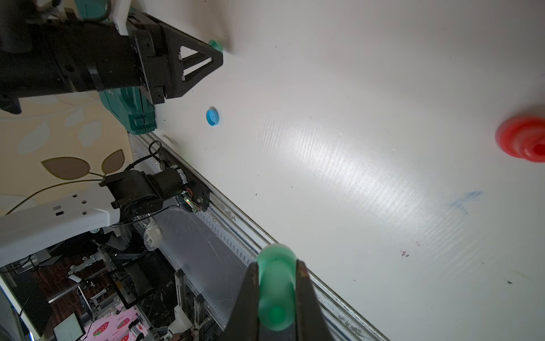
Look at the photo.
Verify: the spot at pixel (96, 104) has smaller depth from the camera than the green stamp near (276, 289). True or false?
false

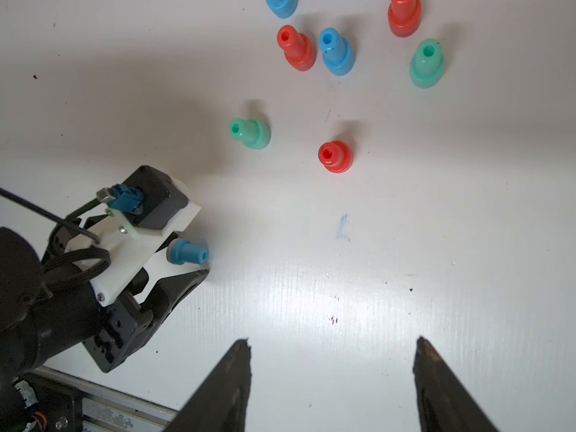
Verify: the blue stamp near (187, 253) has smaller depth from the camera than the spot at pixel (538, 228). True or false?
false

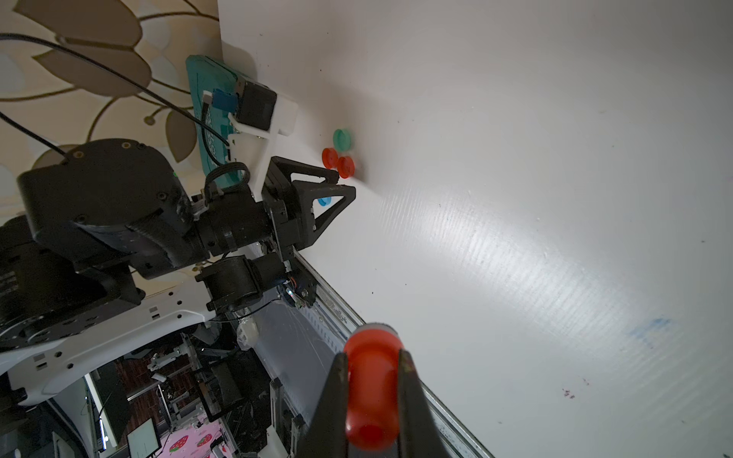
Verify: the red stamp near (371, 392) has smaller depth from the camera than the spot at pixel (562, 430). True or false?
true

